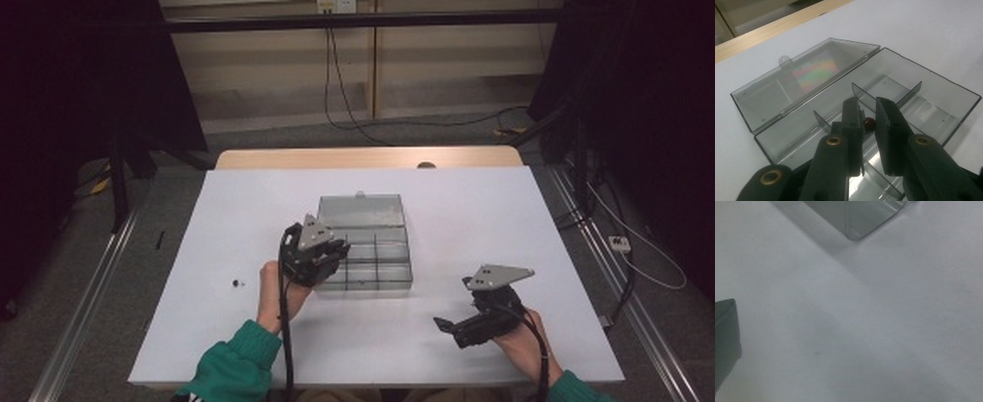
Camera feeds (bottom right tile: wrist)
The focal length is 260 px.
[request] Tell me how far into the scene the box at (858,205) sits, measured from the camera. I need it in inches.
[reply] 6 inches
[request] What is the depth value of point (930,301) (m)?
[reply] 0.15 meters
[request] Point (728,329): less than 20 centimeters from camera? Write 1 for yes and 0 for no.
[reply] 1
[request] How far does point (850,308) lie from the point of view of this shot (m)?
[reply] 0.15 meters
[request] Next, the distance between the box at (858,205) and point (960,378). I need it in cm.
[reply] 11 centimeters
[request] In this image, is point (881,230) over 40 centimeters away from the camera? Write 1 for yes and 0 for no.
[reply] 0
